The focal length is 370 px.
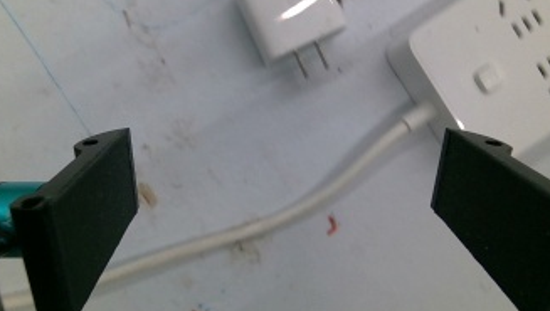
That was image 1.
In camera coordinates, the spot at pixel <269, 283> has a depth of 22.3 centimeters.
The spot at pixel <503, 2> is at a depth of 19.5 centimeters.
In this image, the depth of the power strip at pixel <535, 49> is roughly 19.8 centimeters.
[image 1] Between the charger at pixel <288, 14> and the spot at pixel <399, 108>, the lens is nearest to the charger at pixel <288, 14>.
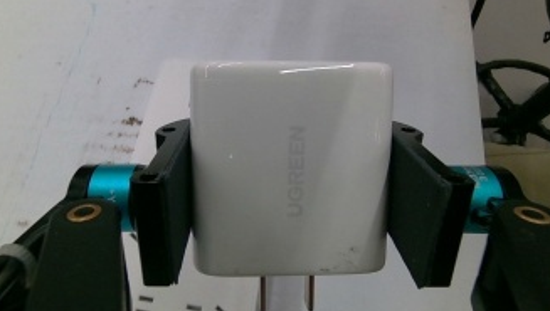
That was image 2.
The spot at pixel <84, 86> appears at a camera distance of 26.3 centimeters.
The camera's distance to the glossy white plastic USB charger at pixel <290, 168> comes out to 9.1 centimeters.
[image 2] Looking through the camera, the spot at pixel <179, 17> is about 28.7 centimeters away.
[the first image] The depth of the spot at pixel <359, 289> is 22.7 centimeters.
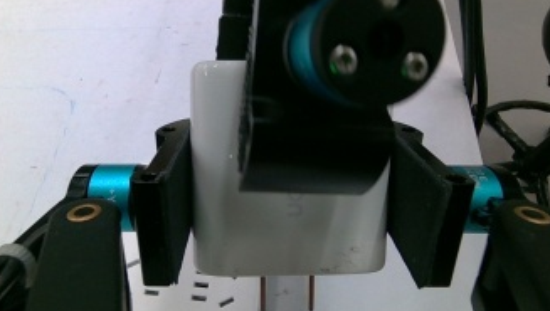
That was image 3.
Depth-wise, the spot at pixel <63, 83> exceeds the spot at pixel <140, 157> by 4.0 centimeters.
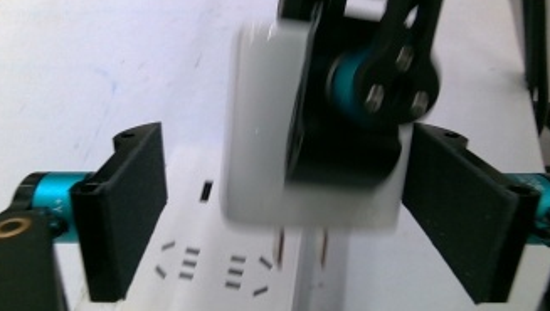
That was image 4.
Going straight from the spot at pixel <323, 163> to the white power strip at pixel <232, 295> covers 10.2 centimeters.
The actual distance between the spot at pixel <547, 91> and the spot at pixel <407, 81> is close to 20.3 centimeters.
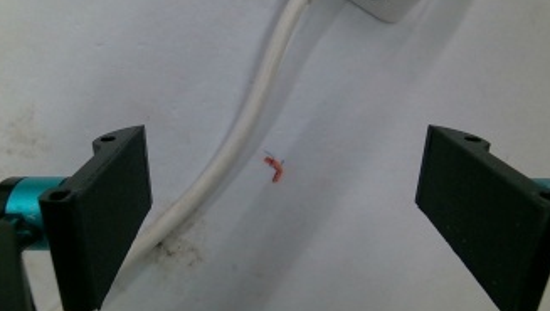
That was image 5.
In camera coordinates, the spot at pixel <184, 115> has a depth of 15.4 centimeters.
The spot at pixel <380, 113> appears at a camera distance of 16.4 centimeters.
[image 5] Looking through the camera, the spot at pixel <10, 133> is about 14.5 centimeters away.
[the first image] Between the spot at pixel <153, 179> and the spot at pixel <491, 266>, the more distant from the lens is the spot at pixel <153, 179>.
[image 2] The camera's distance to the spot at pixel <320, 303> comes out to 21.1 centimeters.
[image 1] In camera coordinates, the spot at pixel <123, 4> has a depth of 20.8 centimeters.
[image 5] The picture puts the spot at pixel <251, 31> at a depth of 15.9 centimeters.
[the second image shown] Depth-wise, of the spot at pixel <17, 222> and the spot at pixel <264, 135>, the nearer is the spot at pixel <264, 135>.
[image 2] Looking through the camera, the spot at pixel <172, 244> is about 7.9 centimeters away.
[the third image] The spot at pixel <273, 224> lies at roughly 9.3 centimeters from the camera.
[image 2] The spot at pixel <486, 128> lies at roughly 89.2 centimeters from the camera.
